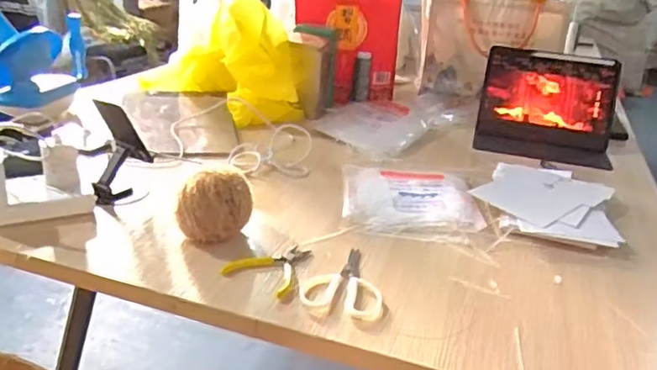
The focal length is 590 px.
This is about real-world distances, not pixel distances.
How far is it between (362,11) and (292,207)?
2.077 feet

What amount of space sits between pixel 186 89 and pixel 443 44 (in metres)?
0.638

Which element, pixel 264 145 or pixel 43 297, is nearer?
pixel 264 145

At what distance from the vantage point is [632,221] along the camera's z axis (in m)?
0.905

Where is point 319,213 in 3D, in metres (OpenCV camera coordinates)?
(-0.013, 0.041, 0.857)

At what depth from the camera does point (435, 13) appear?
1456 millimetres

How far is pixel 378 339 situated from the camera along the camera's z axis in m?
0.613

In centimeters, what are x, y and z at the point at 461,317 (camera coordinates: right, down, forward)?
(14.8, 14.7, 66.0)

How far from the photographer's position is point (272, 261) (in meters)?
0.731

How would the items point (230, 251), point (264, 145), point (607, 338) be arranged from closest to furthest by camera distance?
point (607, 338)
point (230, 251)
point (264, 145)

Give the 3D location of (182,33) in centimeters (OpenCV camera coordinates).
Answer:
(-33.9, -35.3, 137.8)

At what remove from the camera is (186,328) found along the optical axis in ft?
5.836

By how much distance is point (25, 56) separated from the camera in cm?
107.5

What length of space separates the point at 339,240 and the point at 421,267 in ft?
0.377

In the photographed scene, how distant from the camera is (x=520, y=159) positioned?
1.198 metres

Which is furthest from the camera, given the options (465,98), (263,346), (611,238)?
(263,346)

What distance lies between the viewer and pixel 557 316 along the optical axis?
2.220 ft

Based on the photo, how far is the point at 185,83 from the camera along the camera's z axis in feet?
4.355

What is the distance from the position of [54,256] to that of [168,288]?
169 mm

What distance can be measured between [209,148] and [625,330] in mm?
767

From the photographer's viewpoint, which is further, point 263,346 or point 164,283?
point 263,346

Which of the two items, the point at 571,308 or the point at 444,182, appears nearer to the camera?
the point at 571,308

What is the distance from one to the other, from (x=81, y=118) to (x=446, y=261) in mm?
805
